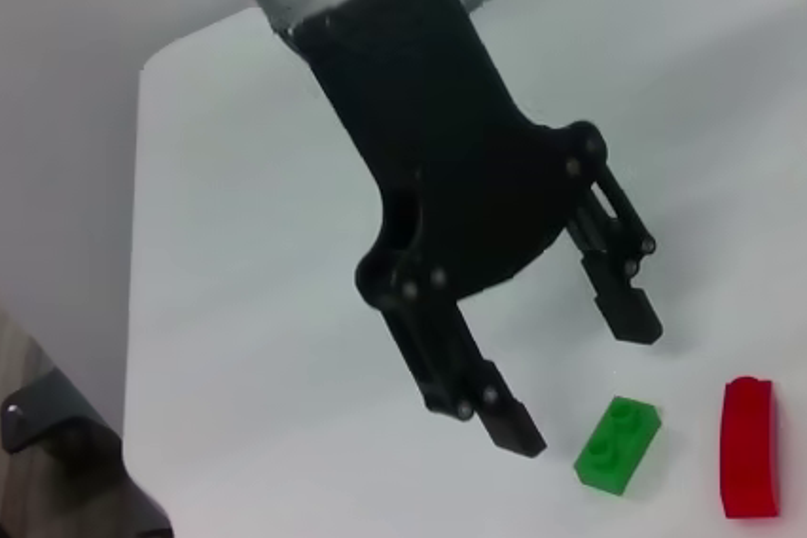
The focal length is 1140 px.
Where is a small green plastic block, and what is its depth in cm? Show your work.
Position in the image: (616, 440)
Opposite edges: (593, 487), (642, 402)
Apparent size = sqrt((642 - 593)^2 + (487 - 402)^2) = 98 px
Physical size ≈ 3.4 cm
Distance from the camera = focal length * physical size / apparent size = 1140 * 3.4 / 98 = 39.6 cm
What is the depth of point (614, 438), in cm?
38.2
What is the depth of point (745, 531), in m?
0.350
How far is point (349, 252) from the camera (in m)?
0.535
